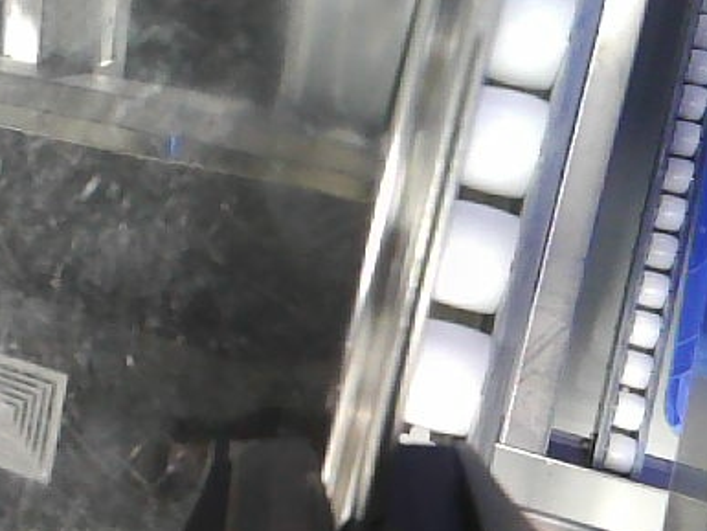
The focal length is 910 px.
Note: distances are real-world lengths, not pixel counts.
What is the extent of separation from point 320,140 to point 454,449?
6.6cm

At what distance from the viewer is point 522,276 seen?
0.263m

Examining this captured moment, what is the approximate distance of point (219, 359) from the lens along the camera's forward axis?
0.160m

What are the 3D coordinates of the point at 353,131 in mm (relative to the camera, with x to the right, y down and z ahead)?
(0, -23, 154)

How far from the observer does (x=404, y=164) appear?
0.490 feet

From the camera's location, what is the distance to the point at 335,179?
0.156 metres

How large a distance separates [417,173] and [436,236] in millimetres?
11

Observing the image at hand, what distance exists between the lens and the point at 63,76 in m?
0.170

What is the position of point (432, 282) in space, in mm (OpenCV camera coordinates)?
(13, 3, 147)

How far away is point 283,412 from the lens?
15.7 cm

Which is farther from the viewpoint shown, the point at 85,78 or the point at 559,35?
the point at 559,35

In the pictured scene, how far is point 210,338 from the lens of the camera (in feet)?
0.527

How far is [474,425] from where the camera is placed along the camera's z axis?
26.6cm

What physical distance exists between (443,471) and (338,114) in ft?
0.233

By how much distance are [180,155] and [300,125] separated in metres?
0.023

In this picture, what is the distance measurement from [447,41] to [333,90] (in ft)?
0.069

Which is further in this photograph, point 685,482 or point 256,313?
point 685,482

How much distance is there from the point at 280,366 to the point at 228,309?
0.014 metres

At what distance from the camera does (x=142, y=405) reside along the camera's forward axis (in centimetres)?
16.4

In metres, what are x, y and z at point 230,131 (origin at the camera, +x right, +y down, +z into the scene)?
(-0.022, -0.024, 0.159)
